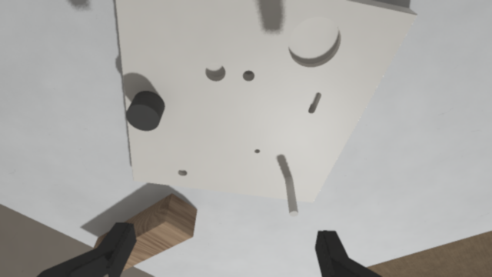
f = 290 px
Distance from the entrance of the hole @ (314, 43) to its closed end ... 5 mm
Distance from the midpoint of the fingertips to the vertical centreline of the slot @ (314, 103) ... 67 mm
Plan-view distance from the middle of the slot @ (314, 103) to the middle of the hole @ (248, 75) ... 55 mm
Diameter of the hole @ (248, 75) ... 9 mm
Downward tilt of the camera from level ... 49 deg
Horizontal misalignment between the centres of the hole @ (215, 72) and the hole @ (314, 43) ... 70 mm
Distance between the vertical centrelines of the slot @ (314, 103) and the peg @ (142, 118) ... 126 mm
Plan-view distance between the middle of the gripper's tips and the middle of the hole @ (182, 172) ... 74 mm
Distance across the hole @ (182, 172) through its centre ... 9 mm
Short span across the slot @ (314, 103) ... 5 mm
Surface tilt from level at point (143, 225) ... 90 deg
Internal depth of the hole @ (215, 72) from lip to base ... 6 mm
